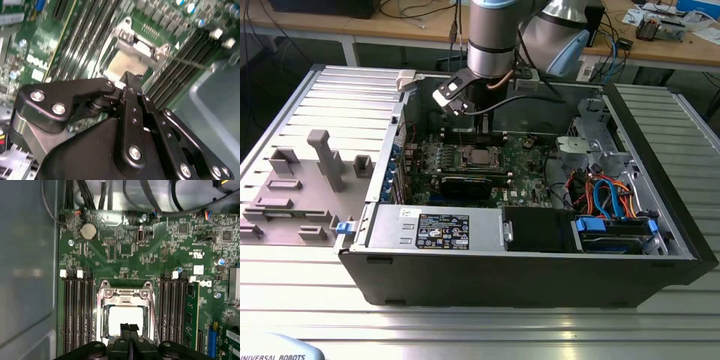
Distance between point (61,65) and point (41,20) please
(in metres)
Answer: 0.053
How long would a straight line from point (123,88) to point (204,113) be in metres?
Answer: 0.105
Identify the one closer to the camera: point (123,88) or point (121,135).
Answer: point (121,135)
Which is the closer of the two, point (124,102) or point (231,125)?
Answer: point (124,102)
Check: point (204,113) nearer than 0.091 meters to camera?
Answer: nope
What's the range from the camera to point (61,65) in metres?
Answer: 0.183
